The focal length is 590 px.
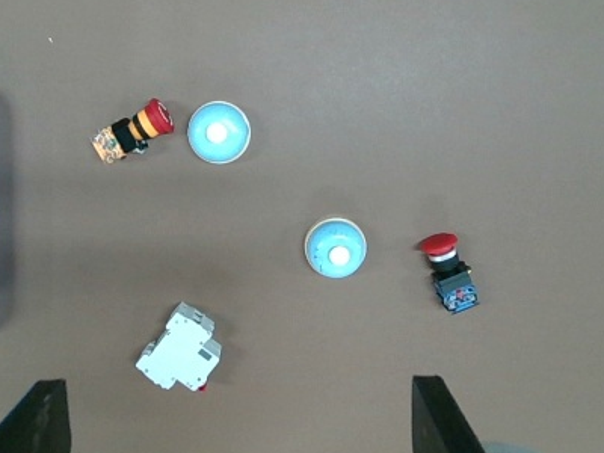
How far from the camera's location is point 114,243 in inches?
24.24

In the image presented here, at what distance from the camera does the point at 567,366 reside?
674mm

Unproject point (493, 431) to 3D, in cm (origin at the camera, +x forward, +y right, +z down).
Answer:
(68.5, 21.4, 22.8)

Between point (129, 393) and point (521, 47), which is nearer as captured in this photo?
point (521, 47)

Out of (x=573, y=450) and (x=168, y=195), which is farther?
(x=573, y=450)

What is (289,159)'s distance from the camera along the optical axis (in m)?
0.611

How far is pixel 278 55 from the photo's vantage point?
0.589 meters

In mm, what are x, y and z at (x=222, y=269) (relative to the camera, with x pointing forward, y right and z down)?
(629, -85, 45)

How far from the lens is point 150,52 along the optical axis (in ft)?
1.900

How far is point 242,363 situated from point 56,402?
0.519 meters

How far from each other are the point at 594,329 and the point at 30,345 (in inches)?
24.31

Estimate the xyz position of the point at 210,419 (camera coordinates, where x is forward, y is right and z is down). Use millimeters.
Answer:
(661, -102, 212)

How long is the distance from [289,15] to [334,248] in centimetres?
24.1

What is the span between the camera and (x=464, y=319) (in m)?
0.656

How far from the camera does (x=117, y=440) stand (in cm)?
65.9

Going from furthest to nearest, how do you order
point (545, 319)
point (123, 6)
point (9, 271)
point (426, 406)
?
point (545, 319) > point (9, 271) > point (123, 6) > point (426, 406)

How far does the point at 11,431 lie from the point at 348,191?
0.516 metres

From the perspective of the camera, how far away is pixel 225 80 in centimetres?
59.0

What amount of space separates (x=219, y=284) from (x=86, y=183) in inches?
6.94

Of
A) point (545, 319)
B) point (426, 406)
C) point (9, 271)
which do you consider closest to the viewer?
point (426, 406)

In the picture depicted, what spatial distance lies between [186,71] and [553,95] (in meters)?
0.385

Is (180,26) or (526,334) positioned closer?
(180,26)

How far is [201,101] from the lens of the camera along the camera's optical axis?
59.3 cm
